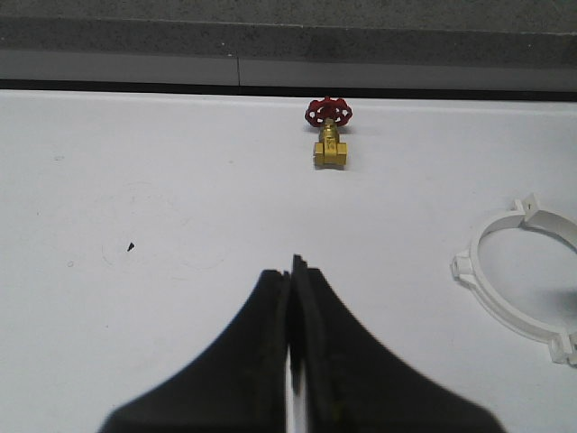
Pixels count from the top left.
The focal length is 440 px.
Prompt: If I drew a straight line from the surface at [256, 35] to the surface at [117, 368], how long would it be?
A. 533 mm
B. 355 mm
Response: B. 355 mm

Prompt: Is the surface at [343, 288] nearer the camera than the surface at [495, 86], or is it the reverse?
A. the surface at [495, 86]
B. the surface at [343, 288]
Response: B. the surface at [343, 288]

Prompt: Which of the surface at [185, 388] or the surface at [491, 170] is the shorter distance from the camera?
A. the surface at [491, 170]
B. the surface at [185, 388]
Response: B. the surface at [185, 388]

Prompt: Distance from camera: which is greater, the surface at [117, 368] or the surface at [518, 203]?
A. the surface at [518, 203]
B. the surface at [117, 368]
Response: A. the surface at [518, 203]

Prompt: Distance, the surface at [343, 288] to the surface at [185, 388]?
A. 327 mm
B. 160 mm
C. 78 mm
Response: A. 327 mm

Prompt: How far does the camera sit from the surface at [256, 35]?
A. 489 mm
B. 1477 mm
C. 850 mm
Response: A. 489 mm

Prompt: Please estimate how far the surface at [495, 86] lies from the surface at [518, 203].
A. 125 mm
B. 190 mm
C. 438 mm
D. 289 mm
Response: B. 190 mm

